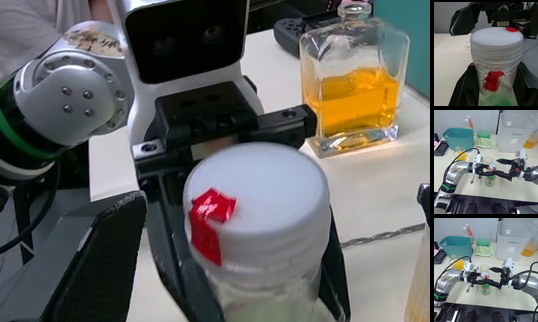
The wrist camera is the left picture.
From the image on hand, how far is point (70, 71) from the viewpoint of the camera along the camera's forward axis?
236 millimetres

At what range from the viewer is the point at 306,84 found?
0.396m

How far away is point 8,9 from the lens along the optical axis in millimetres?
932

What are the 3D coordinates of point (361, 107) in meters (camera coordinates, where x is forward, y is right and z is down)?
(0.388, 0.144, -0.053)

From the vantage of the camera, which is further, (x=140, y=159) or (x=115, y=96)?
(x=115, y=96)

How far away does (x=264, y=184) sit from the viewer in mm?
101

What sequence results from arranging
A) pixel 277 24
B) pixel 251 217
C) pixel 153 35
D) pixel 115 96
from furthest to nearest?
pixel 277 24 → pixel 115 96 → pixel 153 35 → pixel 251 217

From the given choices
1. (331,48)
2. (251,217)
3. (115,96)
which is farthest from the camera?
(331,48)

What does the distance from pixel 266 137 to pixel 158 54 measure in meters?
0.050

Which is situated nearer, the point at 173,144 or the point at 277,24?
the point at 173,144

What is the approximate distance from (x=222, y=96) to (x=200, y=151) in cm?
2.5

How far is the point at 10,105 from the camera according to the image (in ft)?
0.844

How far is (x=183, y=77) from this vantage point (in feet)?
0.527

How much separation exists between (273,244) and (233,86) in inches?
3.62

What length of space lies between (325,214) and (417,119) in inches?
16.00

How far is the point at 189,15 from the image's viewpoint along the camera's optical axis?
0.129 metres

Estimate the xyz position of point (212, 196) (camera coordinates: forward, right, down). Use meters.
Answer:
(0.099, 0.000, 0.009)

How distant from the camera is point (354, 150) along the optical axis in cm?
41.5

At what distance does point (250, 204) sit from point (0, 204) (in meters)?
0.261

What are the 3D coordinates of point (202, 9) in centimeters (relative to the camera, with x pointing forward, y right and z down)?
(12.8, -0.4, -4.7)

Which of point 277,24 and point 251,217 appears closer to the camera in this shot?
point 251,217

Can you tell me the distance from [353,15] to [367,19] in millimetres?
14

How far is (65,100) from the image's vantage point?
0.245 meters
